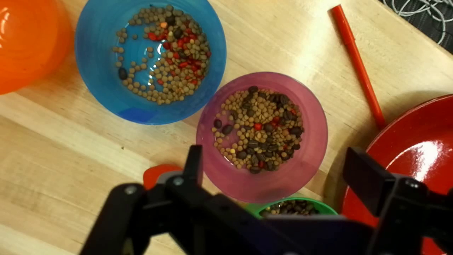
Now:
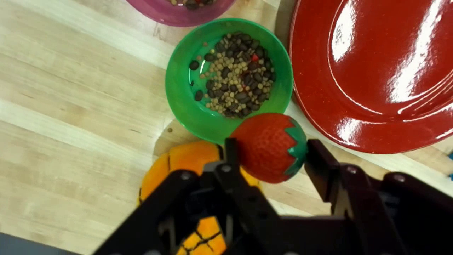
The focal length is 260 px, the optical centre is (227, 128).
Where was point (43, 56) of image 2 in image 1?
hidden
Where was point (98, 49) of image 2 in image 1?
hidden
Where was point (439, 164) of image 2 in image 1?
out of view
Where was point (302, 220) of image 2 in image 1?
on the gripper
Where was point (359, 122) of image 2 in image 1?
out of view
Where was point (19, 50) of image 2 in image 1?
[84, 199]
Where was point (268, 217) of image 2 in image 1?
on the gripper
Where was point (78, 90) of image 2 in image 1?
hidden
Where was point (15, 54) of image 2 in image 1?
[78, 203]
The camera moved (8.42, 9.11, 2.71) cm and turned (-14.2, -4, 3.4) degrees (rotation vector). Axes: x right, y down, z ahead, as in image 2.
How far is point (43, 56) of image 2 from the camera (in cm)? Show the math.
Match in image 1: hidden, so can't triangulate
Depth by eye: about 26.7 cm
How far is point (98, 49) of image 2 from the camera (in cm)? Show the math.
Match in image 1: hidden, so can't triangulate
Depth by eye: about 26.6 cm
